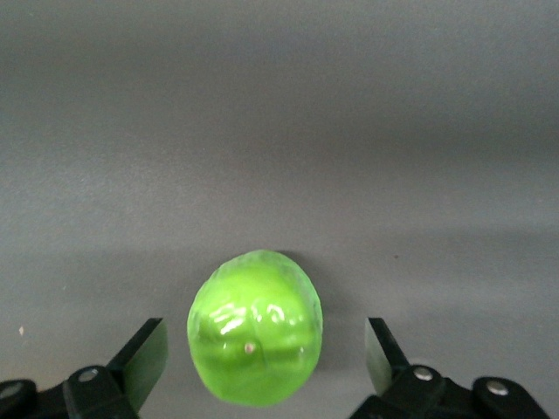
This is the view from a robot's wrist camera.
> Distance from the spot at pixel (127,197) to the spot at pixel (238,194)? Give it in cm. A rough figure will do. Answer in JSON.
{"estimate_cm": 7}
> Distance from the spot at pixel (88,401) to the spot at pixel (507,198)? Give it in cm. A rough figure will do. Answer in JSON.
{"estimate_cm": 24}
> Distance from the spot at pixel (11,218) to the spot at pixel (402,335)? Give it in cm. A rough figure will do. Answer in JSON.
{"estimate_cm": 26}
